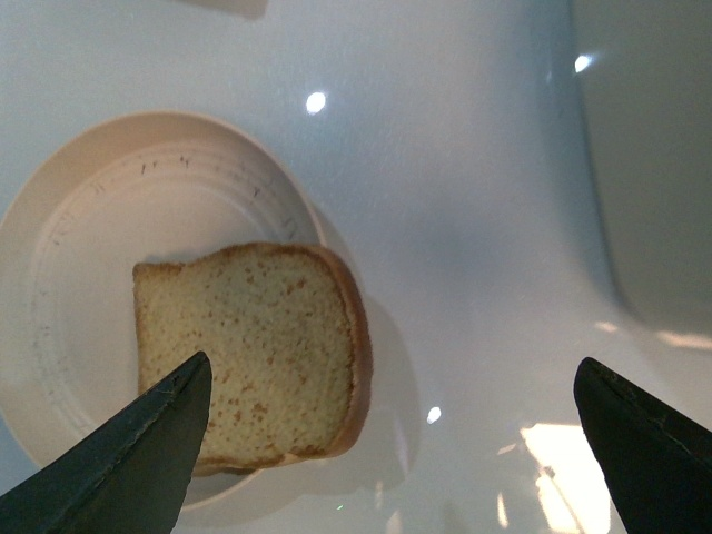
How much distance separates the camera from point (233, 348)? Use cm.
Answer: 22.0
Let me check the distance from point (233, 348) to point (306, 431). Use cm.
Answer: 5.7
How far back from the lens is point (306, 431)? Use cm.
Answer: 19.4
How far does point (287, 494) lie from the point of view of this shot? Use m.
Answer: 0.255
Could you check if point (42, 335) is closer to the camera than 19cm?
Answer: No.
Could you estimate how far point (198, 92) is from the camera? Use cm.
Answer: 29.3
